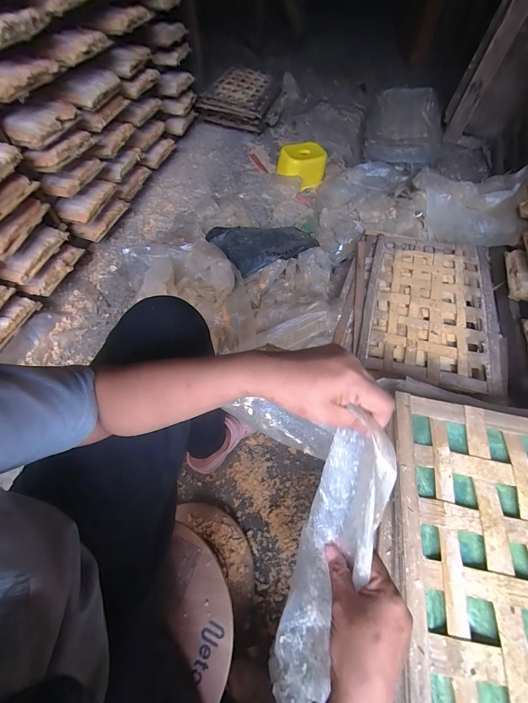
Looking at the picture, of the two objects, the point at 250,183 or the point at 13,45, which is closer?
the point at 13,45

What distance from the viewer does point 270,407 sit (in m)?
0.44

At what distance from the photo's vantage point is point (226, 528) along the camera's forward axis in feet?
2.15

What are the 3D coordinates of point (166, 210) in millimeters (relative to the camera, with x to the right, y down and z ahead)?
(-434, -627, 1255)

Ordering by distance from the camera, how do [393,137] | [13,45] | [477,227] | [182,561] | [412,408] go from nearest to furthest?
[182,561]
[412,408]
[13,45]
[477,227]
[393,137]

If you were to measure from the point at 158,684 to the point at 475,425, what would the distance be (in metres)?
0.59

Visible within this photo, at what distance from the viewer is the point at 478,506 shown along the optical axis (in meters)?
0.45

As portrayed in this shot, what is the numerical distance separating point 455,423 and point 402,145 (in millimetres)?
1521

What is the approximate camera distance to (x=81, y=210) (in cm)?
95.7

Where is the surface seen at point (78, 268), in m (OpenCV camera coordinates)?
(-0.697, -0.312, 1.061)

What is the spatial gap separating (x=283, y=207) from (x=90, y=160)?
78.4 cm

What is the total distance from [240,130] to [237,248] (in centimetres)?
105.5

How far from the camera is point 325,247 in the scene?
1153 millimetres

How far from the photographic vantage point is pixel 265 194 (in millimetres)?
1343

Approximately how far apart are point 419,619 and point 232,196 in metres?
1.45

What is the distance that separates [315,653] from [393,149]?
6.026 ft

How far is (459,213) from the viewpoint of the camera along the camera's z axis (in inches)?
41.14

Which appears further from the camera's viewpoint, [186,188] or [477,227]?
[186,188]

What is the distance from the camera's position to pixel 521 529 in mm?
434

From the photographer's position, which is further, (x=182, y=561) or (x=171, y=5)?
(x=171, y=5)

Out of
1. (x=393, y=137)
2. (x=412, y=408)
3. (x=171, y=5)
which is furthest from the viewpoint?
(x=393, y=137)

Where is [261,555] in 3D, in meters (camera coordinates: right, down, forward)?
(-0.006, 0.477, 0.662)

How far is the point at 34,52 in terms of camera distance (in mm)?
720
